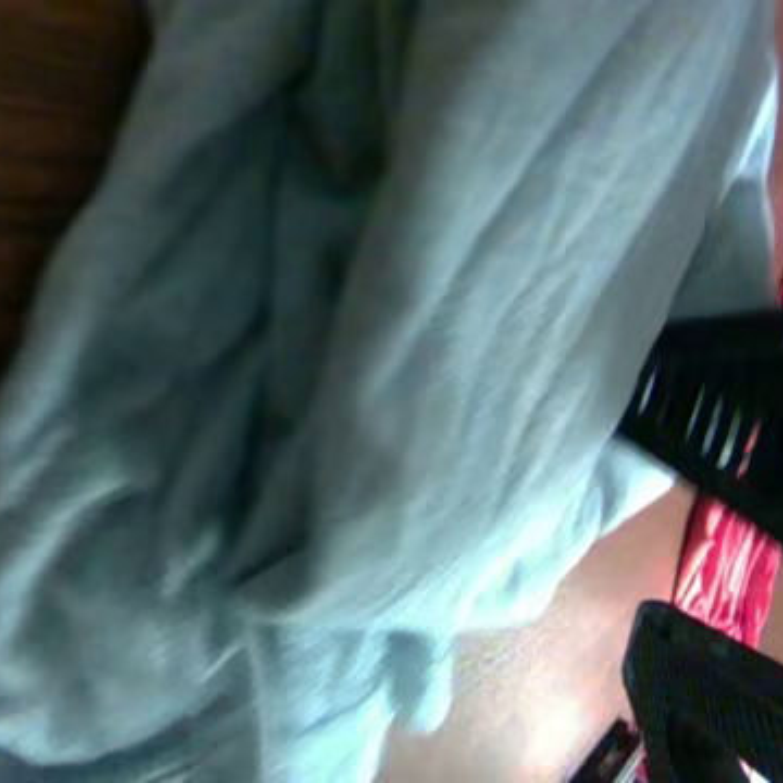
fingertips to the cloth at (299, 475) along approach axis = 2.3 centimeters
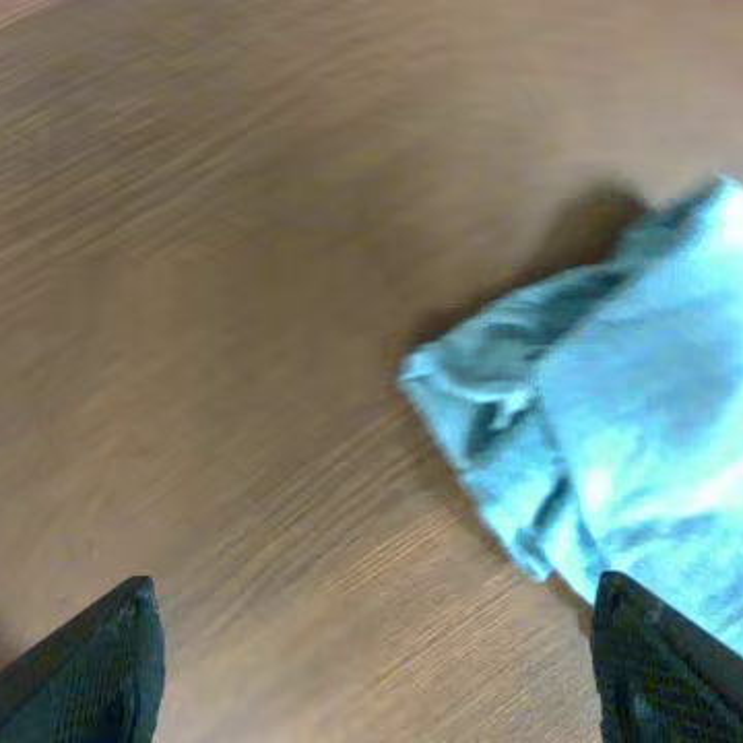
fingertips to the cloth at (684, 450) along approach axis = 17.9 centimeters
